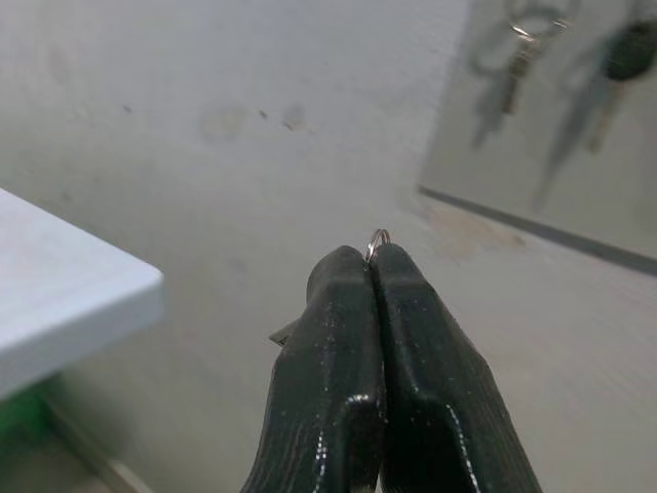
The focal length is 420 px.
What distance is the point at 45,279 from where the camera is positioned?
387 mm

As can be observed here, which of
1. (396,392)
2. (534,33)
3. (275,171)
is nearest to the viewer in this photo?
(396,392)

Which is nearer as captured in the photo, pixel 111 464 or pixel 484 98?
pixel 484 98

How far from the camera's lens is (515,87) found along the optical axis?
0.966 ft

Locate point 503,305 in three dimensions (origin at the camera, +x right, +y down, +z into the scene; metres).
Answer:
(0.145, 0.052, 0.348)

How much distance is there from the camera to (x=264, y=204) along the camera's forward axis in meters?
0.462

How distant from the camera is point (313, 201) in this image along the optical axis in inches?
16.69

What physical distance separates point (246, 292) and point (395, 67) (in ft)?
1.021

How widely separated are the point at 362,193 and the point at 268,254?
14.6cm

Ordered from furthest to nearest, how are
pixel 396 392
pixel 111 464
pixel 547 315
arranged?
pixel 111 464
pixel 547 315
pixel 396 392

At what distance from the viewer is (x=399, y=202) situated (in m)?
0.372

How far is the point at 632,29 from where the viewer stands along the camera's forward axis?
250 mm

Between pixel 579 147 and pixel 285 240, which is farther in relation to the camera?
pixel 285 240

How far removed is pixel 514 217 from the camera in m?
0.322

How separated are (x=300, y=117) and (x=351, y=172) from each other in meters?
0.076

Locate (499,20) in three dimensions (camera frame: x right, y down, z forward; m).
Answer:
(0.118, -0.156, 0.290)

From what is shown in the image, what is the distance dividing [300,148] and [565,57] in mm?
234

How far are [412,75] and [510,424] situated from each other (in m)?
0.322

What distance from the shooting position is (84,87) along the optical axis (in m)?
0.603

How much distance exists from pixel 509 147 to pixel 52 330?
38.2 cm

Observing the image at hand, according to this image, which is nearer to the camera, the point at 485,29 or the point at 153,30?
the point at 485,29

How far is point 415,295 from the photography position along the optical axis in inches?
2.85

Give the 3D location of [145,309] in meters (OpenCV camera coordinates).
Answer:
(-0.179, 0.064, 0.405)
